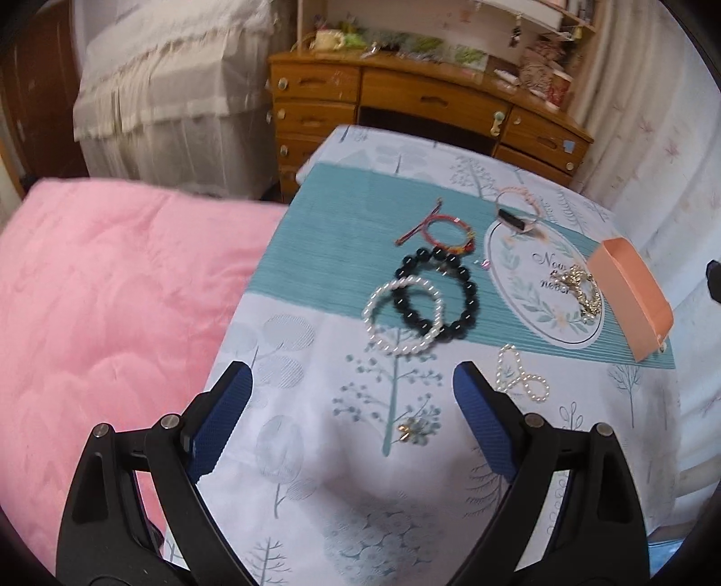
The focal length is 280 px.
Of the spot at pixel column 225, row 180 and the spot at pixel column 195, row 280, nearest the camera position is the spot at pixel column 195, row 280.
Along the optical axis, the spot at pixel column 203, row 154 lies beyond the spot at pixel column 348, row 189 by 63.0cm.
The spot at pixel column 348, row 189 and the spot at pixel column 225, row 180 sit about 95.1cm from each other.
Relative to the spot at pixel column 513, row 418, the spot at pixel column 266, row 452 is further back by 9.6cm.
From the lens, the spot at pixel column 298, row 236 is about 28.5cm away.
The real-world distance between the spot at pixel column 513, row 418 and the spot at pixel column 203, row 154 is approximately 128.1cm.
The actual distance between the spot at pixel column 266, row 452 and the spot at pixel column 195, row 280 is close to 31.8cm.
